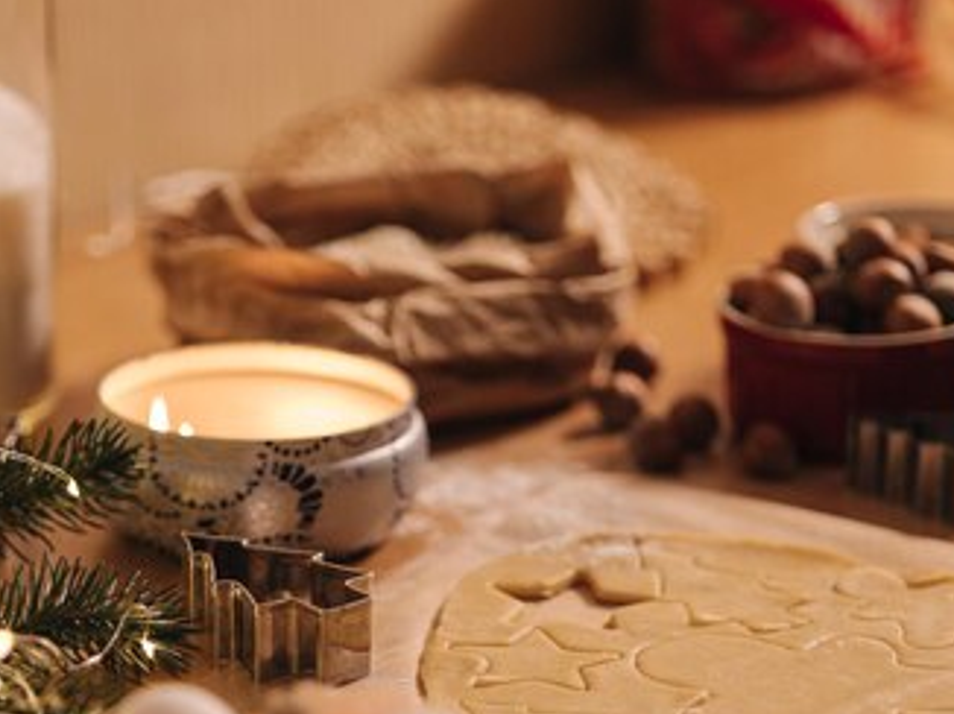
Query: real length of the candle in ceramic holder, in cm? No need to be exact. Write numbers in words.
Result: Thirteen centimetres
